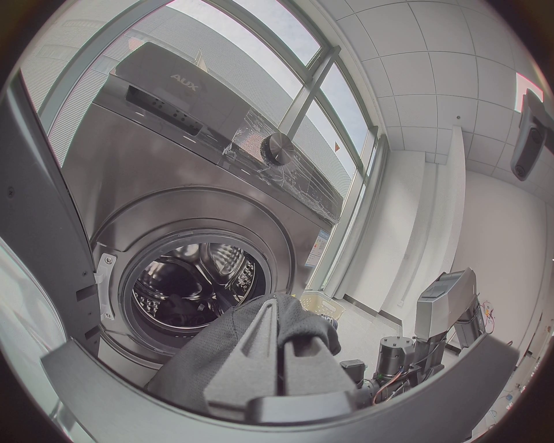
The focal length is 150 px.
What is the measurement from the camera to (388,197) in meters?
2.06

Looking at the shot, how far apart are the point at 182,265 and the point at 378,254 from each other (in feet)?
7.88

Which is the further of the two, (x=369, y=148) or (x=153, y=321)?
(x=369, y=148)

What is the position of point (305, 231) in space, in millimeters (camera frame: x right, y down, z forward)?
(72, 25, 368)

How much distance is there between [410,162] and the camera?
1930 millimetres

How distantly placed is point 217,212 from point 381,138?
299.1 centimetres

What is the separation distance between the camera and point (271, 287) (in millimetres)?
355

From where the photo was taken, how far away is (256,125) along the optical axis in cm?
22.0

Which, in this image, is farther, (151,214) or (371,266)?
(371,266)

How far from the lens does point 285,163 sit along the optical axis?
0.871 ft

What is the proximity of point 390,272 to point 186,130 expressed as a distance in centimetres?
253.3

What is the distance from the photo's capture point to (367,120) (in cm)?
184.9

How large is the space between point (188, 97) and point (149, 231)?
19.2 centimetres

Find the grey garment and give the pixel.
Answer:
(202, 352)

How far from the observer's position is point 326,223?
417 millimetres

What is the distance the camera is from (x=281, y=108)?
1.10 metres

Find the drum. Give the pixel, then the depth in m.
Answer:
[185,282], 0.493 m

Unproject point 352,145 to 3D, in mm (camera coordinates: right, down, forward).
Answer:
(991, -991, 1710)

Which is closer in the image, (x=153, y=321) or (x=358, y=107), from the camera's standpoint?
(x=153, y=321)
